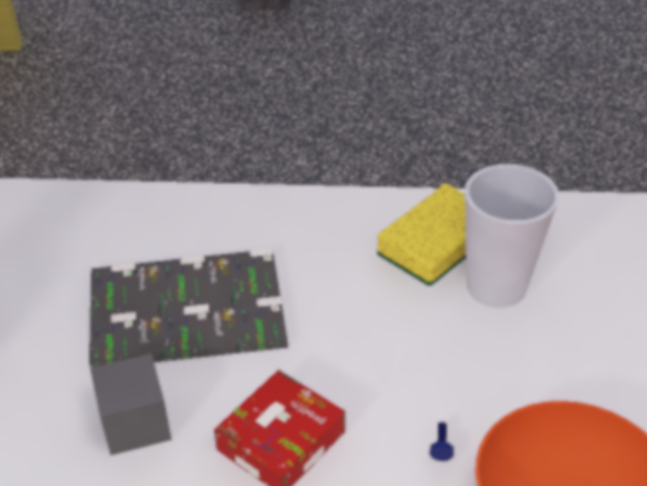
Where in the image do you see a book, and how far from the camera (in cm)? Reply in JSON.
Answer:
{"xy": [186, 308], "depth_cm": 89.0}

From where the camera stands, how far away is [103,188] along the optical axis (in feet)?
3.379

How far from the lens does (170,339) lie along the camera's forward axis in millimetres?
863

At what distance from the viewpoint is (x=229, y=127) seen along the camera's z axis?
2.330 metres

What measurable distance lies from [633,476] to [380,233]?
0.308 meters

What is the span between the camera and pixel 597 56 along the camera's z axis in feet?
8.247

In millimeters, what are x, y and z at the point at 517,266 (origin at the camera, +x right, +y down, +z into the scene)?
(161, 20, 860)

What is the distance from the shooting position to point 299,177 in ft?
7.192

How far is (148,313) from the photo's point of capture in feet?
2.905

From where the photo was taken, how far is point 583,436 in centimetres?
77.7

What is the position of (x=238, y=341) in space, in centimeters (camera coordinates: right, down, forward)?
(-7.2, 8.3, 86.1)

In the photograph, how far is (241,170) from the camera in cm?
221.3
